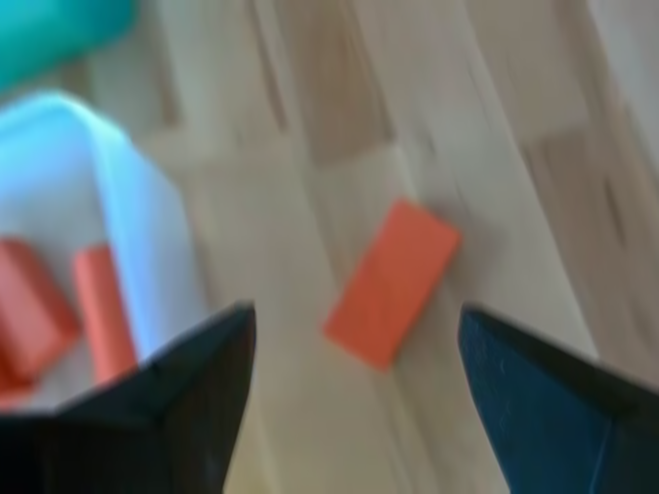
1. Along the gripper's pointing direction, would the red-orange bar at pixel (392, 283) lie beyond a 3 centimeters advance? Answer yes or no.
Yes
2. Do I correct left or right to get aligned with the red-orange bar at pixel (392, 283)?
Right
